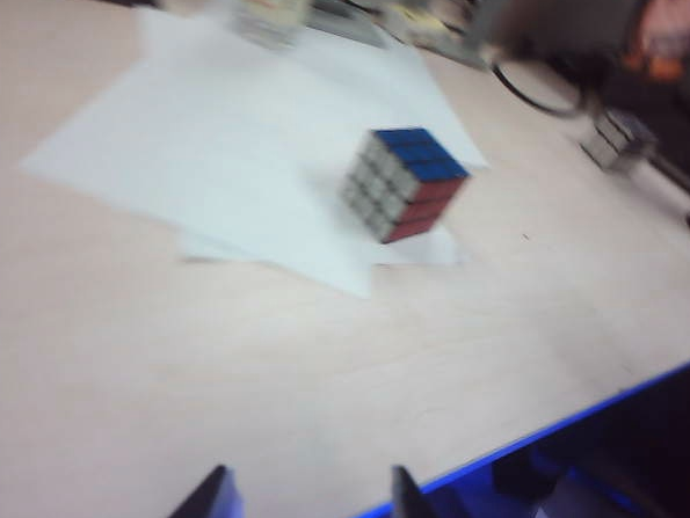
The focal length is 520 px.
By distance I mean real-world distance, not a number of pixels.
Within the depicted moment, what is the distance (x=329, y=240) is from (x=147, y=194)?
11.5cm

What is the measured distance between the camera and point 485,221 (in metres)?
0.447

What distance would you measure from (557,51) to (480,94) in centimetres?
41.9

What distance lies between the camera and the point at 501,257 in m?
0.418

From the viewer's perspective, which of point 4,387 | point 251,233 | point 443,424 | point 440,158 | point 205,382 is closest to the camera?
point 4,387

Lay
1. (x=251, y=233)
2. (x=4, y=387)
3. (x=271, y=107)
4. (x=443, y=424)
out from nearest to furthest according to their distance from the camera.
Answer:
1. (x=4, y=387)
2. (x=443, y=424)
3. (x=251, y=233)
4. (x=271, y=107)

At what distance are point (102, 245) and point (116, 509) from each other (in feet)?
0.444

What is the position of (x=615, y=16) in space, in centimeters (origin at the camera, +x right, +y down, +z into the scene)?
(50.0, -44.9, 96.6)

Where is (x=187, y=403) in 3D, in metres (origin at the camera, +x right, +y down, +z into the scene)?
(-0.070, 0.065, 0.238)

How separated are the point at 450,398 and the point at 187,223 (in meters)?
0.183

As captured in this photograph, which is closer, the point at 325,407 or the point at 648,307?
the point at 325,407

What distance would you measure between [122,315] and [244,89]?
255 millimetres

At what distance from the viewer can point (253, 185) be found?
0.362 metres

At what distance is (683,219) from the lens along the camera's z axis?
63.8cm

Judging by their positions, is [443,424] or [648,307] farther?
[648,307]

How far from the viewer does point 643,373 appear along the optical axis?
0.378 m

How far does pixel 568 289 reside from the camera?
16.59 inches

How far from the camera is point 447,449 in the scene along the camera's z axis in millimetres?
272

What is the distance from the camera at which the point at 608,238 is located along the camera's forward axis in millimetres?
517

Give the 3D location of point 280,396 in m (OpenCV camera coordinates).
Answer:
(-0.032, 0.067, 0.257)

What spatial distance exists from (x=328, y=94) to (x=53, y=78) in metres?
0.230

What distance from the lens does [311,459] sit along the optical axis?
0.791 feet

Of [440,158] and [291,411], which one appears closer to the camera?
[291,411]
